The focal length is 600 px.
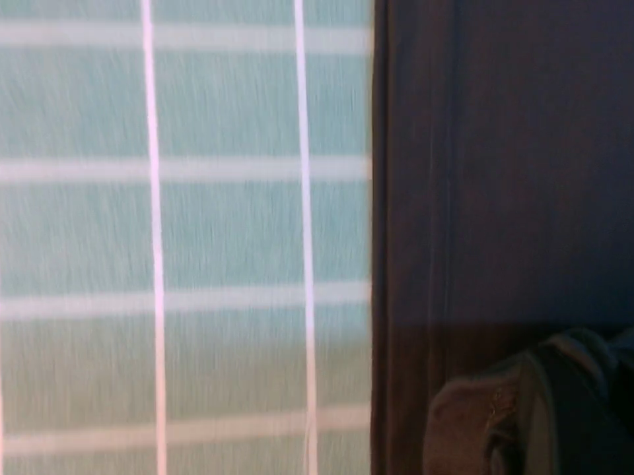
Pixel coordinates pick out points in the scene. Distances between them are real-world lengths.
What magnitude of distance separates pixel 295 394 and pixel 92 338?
65 millimetres

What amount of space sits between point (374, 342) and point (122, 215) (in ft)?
0.293

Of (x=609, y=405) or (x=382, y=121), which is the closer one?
(x=609, y=405)

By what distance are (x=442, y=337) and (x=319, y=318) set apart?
4.1 cm

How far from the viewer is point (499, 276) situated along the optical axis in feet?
0.649

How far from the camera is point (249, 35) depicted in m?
0.192

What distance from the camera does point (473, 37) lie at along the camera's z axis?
0.198m

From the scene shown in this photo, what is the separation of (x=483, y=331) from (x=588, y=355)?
9.1 centimetres

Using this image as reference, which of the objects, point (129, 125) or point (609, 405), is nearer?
point (609, 405)

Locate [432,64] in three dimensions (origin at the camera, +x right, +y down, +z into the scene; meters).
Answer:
(0.038, -0.057, 0.197)

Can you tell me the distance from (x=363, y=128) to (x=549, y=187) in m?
0.066

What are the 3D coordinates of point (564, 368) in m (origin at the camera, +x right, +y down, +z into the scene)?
(0.043, 0.023, 0.102)

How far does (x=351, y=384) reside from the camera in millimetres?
197

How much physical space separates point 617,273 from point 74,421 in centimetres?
18.3

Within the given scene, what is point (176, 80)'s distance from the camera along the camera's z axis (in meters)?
0.190

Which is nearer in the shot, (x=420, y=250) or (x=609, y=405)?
(x=609, y=405)

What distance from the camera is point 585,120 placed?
20.1 centimetres

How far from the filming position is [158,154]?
19.0cm

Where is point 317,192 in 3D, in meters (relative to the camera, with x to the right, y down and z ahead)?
(0.000, -0.015, 0.196)

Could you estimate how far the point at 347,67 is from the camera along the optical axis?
0.644 ft

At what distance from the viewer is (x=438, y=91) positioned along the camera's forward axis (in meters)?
0.196
